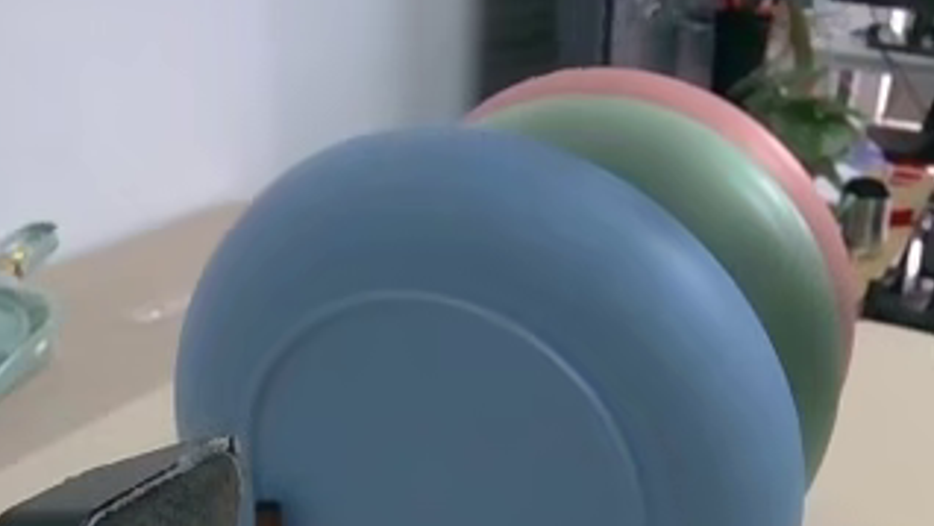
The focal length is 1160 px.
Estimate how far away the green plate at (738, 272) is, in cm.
39.0
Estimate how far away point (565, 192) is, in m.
0.278
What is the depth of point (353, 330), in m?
0.301
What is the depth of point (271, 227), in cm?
30.4
